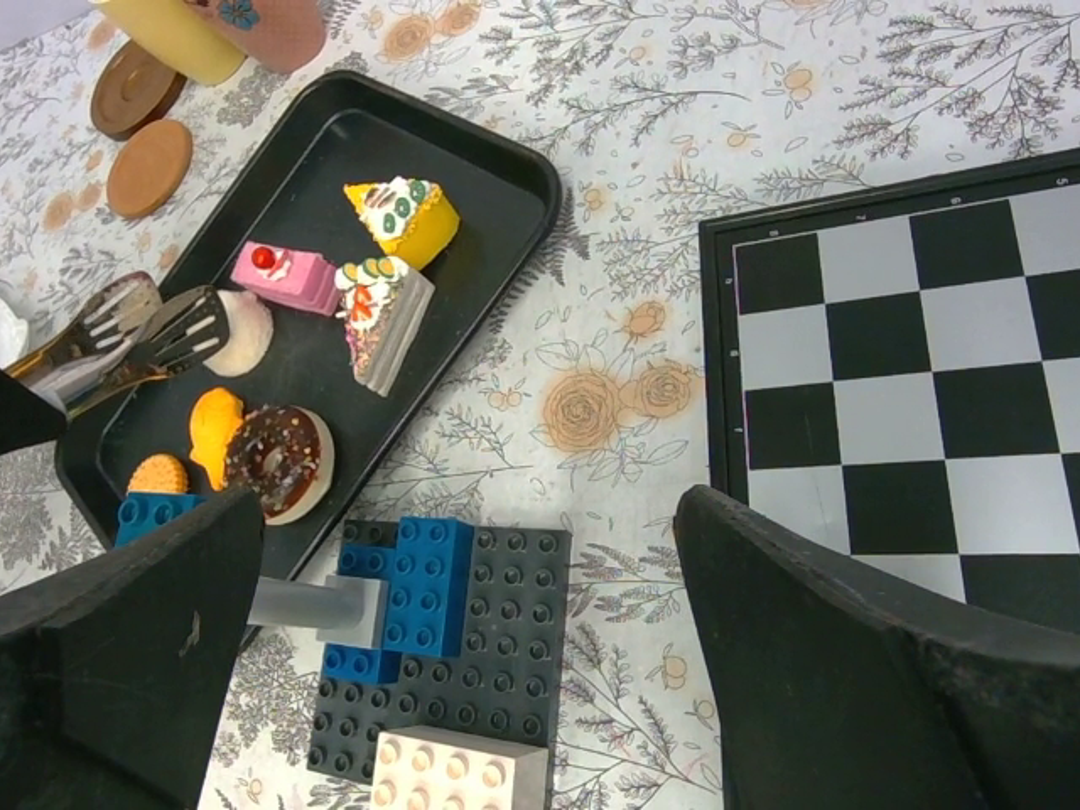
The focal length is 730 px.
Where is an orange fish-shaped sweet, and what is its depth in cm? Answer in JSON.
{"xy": [215, 421], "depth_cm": 45.4}
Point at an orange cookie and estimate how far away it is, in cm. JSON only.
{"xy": [169, 473], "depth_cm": 46.4}
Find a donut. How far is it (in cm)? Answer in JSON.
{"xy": [279, 451], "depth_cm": 41.6}
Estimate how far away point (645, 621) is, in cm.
32.3
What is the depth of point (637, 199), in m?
0.389
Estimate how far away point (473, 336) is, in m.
0.385
